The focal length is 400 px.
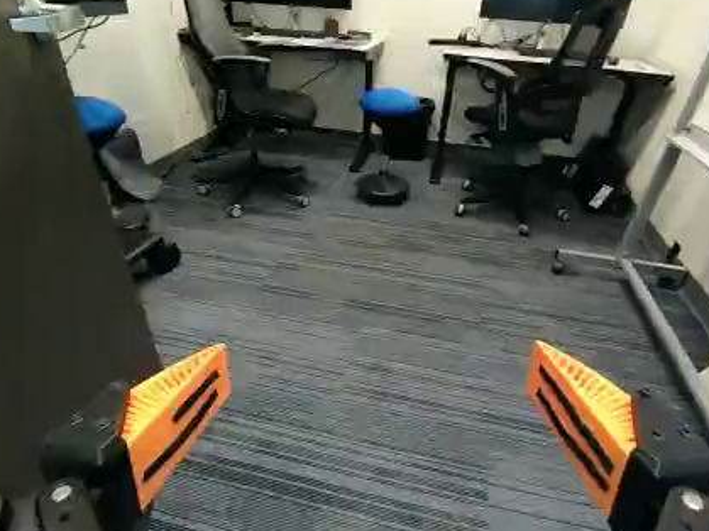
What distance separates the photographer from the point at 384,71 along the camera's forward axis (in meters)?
2.860

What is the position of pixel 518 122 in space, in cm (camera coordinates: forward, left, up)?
(193.6, -80.3, 70.1)

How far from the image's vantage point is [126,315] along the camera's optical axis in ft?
3.062

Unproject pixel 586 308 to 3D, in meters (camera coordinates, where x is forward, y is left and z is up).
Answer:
(1.642, -0.966, -0.179)

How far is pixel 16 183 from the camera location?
581mm

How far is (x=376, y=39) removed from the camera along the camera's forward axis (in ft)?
8.543

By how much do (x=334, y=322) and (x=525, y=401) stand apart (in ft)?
2.340

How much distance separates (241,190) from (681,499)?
2.330 meters

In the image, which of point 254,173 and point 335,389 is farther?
point 254,173

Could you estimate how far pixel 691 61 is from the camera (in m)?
1.941

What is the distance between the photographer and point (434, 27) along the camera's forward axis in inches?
103.68

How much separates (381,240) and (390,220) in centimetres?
22.6

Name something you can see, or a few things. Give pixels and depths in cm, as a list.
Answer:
- blue stool (388, 107): 202.7 cm

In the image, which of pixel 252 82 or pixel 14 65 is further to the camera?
pixel 252 82

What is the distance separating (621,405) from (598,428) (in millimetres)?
17

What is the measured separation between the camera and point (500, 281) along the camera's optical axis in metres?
1.782

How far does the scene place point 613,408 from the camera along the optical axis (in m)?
0.131

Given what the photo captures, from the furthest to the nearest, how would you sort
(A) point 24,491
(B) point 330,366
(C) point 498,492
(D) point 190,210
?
1. (D) point 190,210
2. (B) point 330,366
3. (C) point 498,492
4. (A) point 24,491
